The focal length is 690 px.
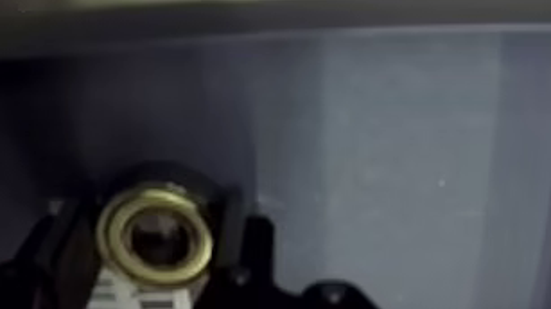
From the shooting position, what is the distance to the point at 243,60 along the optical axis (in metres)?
0.165

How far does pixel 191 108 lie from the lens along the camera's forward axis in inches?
6.73

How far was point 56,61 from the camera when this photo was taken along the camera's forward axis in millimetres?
164

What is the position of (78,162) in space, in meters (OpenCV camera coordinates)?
(-0.052, 0.002, 0.177)

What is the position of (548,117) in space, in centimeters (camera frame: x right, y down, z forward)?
(7.2, -1.0, 17.3)

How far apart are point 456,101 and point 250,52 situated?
0.175ft

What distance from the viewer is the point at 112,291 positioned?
0.196 meters

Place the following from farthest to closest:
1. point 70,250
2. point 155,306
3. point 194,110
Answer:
point 155,306 > point 194,110 > point 70,250

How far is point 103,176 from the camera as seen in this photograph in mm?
179

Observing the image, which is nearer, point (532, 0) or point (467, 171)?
point (532, 0)

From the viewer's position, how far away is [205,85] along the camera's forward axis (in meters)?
0.168

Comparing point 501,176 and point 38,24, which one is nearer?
point 38,24

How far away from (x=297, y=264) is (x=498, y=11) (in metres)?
0.090

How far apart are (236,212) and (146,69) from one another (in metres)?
0.042

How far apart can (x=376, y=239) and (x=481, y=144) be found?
1.56 inches

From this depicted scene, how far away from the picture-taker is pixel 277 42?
16.3cm

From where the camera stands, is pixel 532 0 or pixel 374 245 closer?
pixel 532 0

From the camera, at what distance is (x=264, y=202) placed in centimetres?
18.3

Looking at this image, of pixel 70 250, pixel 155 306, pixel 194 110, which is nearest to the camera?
pixel 70 250

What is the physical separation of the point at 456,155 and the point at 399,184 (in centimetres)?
1.7

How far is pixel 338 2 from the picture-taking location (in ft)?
0.510

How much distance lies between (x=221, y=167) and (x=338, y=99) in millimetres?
35

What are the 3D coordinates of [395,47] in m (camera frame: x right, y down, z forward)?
(0.029, -0.026, 0.164)
